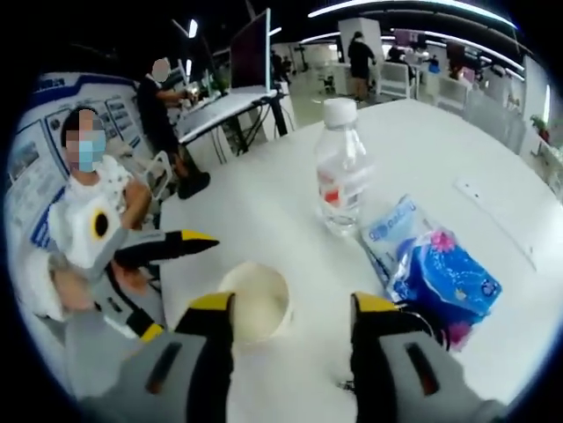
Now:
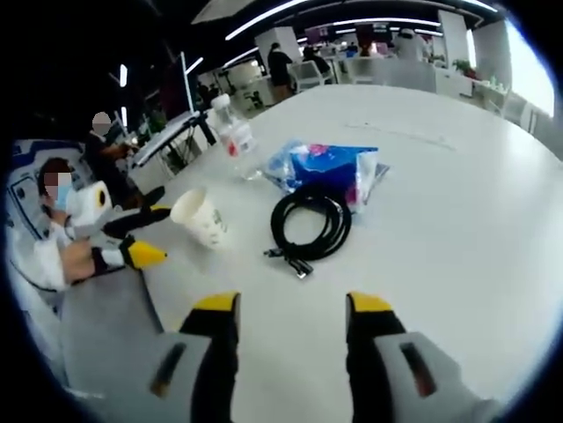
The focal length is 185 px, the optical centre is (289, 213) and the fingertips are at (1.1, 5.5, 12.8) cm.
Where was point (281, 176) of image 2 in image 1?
[388, 265]
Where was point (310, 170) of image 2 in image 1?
[431, 287]
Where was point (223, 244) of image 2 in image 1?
[284, 337]
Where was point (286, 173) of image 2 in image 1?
[399, 272]
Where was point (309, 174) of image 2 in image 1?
[426, 289]
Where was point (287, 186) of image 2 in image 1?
[391, 288]
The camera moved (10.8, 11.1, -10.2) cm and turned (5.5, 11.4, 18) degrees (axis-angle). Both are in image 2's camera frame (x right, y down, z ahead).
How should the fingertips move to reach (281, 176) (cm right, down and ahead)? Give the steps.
Match in image 1: (388, 265)
Lens distortion: too large to triangulate
Depth ≈ 32.6 cm
Right of the camera = (x − centre x) × depth / focal length = (281 − 289) × 32.6 / 185 = -1.4 cm
Down from the camera = (y − centre y) × depth / focal length = (176 − 213) × 32.6 / 185 = -6.5 cm
Offset = (right, down, depth) − fingertips = (-1.4, -6.5, 32.6) − (1.1, 5.5, 12.8) = (-2.5, -12.0, 19.8) cm
Between the fingers? no
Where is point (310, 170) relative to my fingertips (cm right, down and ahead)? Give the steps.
Match in image 1: (431, 287)
Lens distortion: too large to triangulate
Depth ≈ 26.4 cm
Right of the camera ≈ 3.1 cm
Down from the camera ≈ -6.3 cm
Offset = (right, down, depth) − fingertips = (3.1, -6.3, 26.4) − (1.1, 5.5, 12.8) = (2.0, -11.8, 13.6) cm
Between the fingers? no
